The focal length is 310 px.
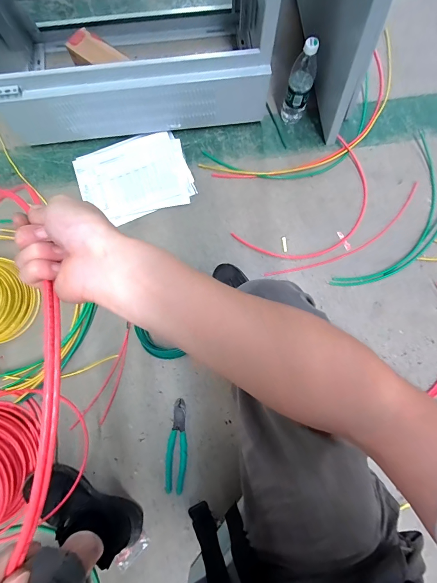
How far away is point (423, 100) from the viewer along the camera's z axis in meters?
0.92

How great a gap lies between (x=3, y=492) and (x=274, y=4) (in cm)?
117.0

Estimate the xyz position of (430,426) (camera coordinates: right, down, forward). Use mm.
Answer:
(141, 90, 202)

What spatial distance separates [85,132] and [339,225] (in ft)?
2.50

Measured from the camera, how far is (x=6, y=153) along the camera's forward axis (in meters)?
0.90

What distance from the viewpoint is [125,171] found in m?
0.88

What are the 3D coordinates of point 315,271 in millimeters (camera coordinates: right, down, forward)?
(260, -53, 817)

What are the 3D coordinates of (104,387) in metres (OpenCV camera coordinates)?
(-0.288, 0.242, 0.768)

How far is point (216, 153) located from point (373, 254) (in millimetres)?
529

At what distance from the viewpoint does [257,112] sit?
875 millimetres

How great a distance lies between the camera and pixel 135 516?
67.4 cm

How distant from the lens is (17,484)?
2.202 ft

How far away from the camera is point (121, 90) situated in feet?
2.59

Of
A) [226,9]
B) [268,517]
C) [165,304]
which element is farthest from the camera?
[226,9]

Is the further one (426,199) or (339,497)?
(426,199)

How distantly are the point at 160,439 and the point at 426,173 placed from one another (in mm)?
1015

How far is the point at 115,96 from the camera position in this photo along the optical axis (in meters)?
0.80

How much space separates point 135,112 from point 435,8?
3.248ft

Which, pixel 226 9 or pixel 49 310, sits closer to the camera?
pixel 49 310

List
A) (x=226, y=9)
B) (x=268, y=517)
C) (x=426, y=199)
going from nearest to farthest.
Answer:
(x=268, y=517) < (x=426, y=199) < (x=226, y=9)

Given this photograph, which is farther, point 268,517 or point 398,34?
point 398,34

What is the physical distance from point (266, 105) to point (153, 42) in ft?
1.52

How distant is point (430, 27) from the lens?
3.153 ft
